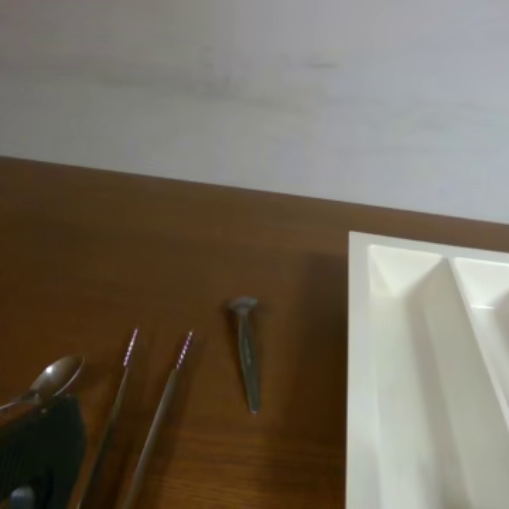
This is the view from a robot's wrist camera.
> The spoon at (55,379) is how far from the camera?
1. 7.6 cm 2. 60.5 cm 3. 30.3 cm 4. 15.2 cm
3
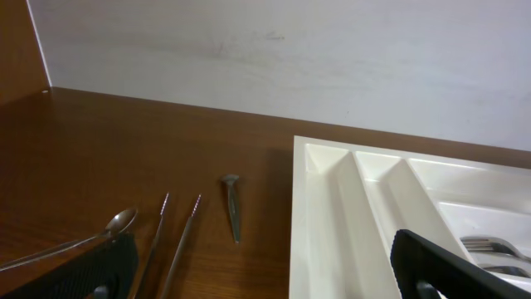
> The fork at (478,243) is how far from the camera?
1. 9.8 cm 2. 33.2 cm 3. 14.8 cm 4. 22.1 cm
2
